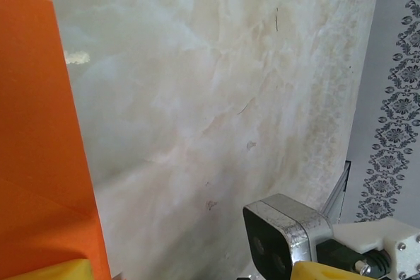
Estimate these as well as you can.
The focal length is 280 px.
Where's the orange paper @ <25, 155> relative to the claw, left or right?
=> Left, as far as I can tell.
